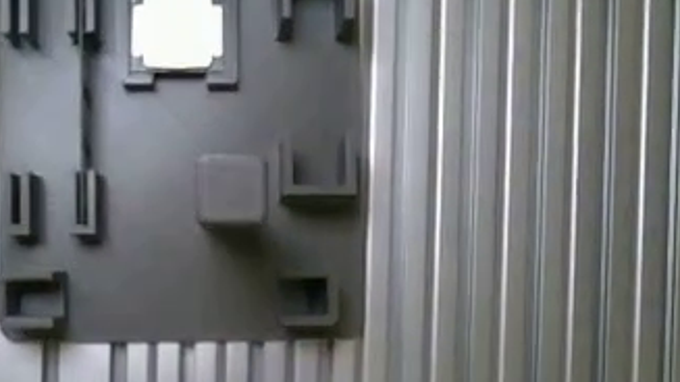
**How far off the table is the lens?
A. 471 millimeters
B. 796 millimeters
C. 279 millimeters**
A

